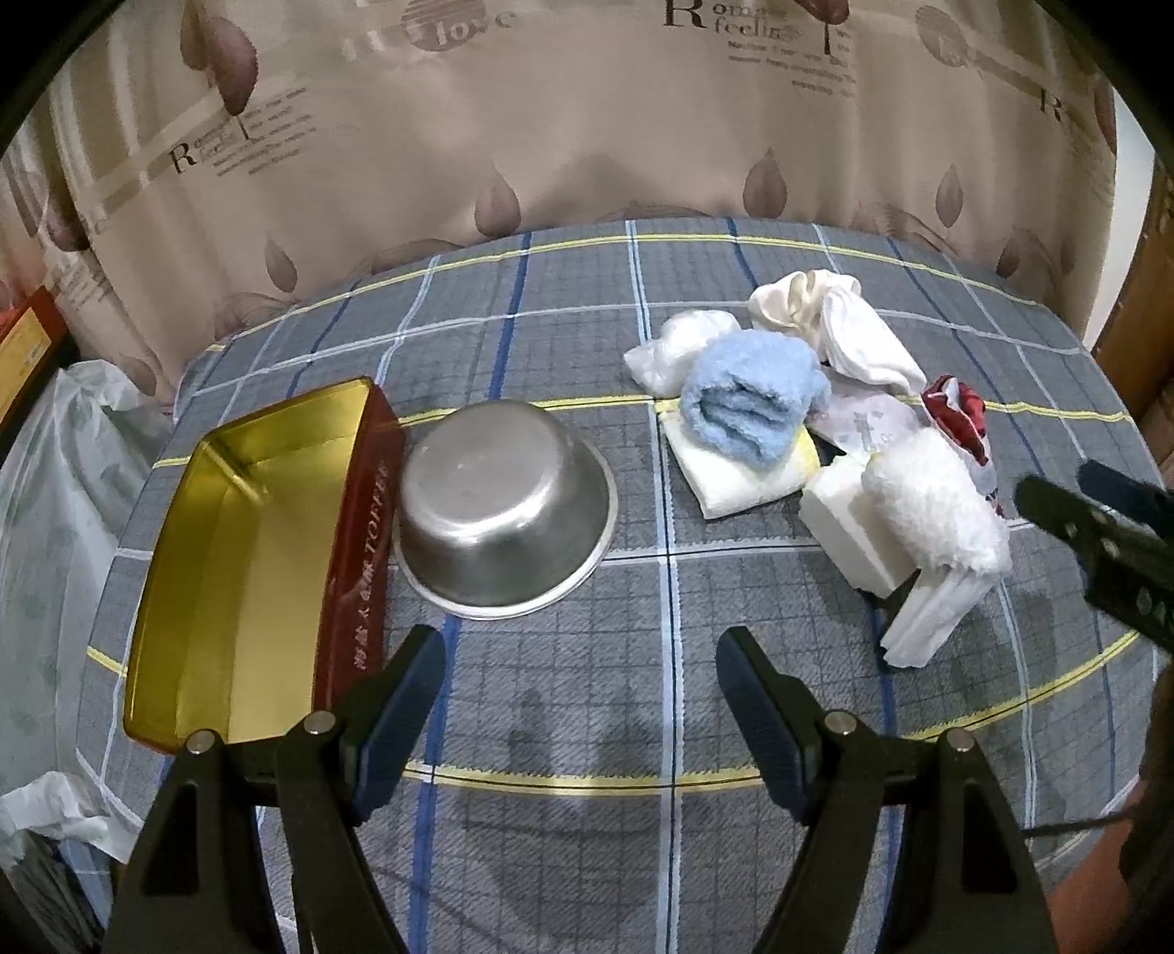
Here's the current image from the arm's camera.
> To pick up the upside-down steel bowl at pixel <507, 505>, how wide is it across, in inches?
Around 4.2 in, I'd say.
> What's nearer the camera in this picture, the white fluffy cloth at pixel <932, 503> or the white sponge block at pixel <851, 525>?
The nearer one is the white fluffy cloth.
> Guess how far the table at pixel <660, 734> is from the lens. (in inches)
Looks like 6.7 in.
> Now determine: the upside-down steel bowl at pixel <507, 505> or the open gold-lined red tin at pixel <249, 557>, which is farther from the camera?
The open gold-lined red tin is the more distant one.
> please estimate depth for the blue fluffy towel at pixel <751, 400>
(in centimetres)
Roughly 19.0 cm from the viewpoint.
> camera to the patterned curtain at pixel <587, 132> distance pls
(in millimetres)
About 317 mm from the camera.
